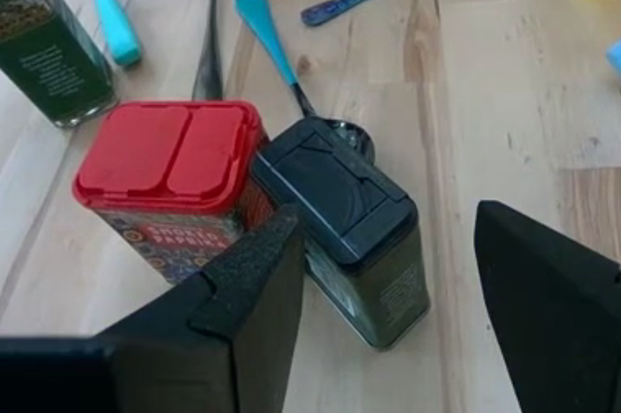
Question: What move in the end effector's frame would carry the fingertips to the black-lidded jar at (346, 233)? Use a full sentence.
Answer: The TCP reaches the black-lidded jar at (346, 233) after a tool-frame translation of 0.4 inches left, 1.1 inches down and 1.6 inches forward.

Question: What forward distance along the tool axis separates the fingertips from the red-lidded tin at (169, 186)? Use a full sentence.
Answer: Moving straight along its axis, the tool tip reaches the level of the red-lidded tin at (169, 186) after 2.6 inches.

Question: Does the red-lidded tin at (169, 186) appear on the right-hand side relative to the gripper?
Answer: No

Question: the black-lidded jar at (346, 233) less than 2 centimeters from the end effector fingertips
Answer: No

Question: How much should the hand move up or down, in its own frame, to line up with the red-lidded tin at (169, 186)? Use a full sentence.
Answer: The gripper's vertical error to the red-lidded tin at (169, 186), expressed in its own frame, is 0.9 inches down.

